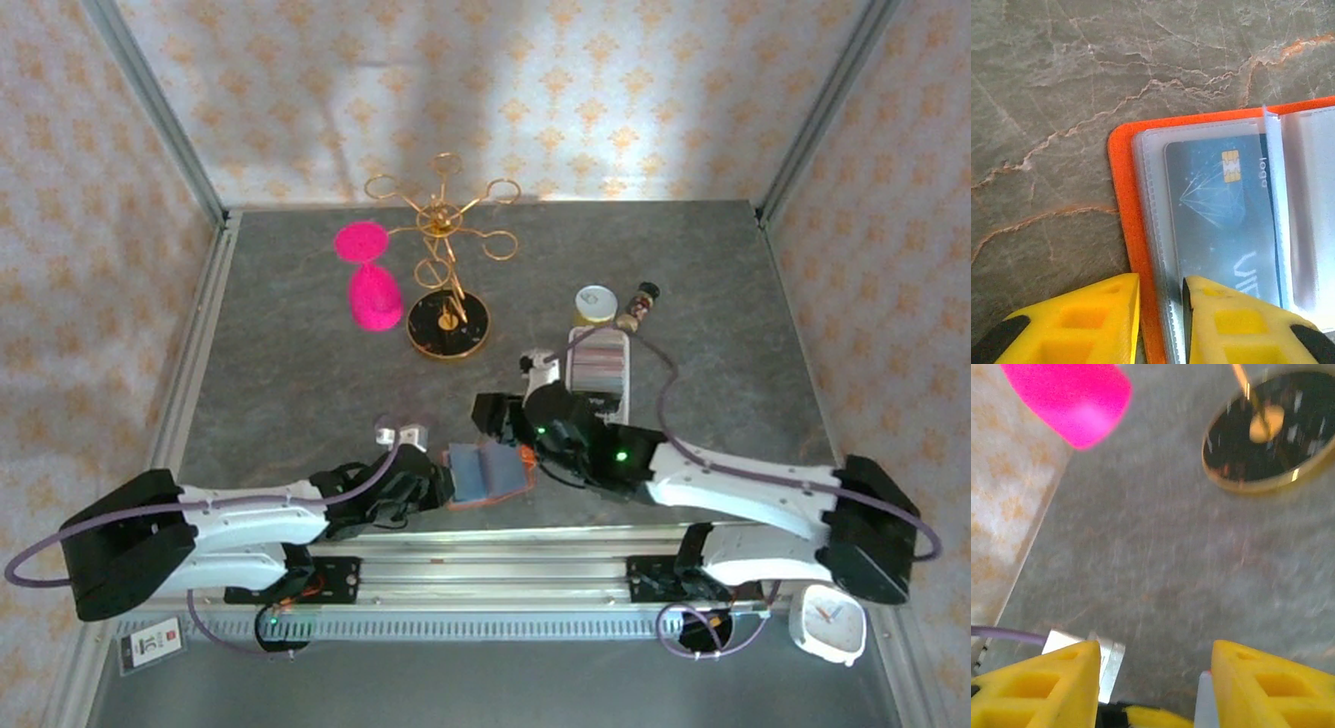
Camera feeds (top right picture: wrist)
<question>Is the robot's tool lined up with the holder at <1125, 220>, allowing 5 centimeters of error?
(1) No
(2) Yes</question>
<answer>2</answer>
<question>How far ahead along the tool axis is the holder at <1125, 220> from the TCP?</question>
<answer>0.3 inches</answer>
